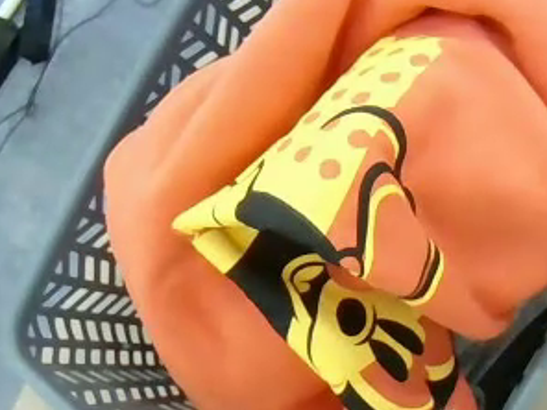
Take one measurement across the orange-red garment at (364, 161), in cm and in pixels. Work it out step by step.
Actual size ≈ 13.3 cm
Opposite edges: (243, 46), (519, 308)
Apparent size = √((519 - 243)² + (308 - 46)²) = 381 px
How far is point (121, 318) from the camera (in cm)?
38.2
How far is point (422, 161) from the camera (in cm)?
18.8
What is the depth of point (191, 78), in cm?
26.0
